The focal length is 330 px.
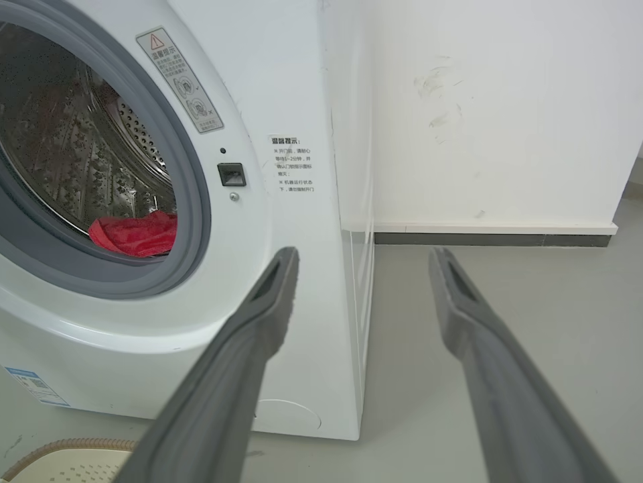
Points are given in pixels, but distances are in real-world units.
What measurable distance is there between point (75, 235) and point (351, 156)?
1.399 ft

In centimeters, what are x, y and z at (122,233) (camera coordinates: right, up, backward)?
(-28.2, 1.1, -49.7)

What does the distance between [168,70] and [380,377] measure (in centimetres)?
60.3

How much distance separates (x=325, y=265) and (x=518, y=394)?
0.269m

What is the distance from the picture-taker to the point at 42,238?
469mm

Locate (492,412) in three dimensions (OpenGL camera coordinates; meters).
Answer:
(0.034, -0.035, -0.063)

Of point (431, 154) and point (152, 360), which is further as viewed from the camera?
point (431, 154)

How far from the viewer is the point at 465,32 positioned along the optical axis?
667mm

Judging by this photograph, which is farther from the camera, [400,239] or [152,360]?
[400,239]

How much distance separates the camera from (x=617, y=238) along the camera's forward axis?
0.877 m

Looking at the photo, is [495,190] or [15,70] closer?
[15,70]

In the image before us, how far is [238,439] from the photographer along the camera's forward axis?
0.068 metres

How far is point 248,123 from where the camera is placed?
0.260 meters

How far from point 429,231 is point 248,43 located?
80.9 centimetres

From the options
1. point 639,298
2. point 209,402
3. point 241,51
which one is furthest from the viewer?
point 639,298

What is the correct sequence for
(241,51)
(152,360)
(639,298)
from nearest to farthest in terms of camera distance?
(241,51) < (152,360) < (639,298)

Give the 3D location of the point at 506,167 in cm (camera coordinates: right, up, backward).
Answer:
(47.4, 19.2, -79.8)

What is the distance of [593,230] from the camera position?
2.677ft

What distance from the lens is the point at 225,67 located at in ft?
0.788

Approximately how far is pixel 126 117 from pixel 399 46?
610 millimetres

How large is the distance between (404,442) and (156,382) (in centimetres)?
40.7

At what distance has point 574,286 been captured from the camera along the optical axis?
2.492 ft

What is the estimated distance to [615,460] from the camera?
0.453 metres
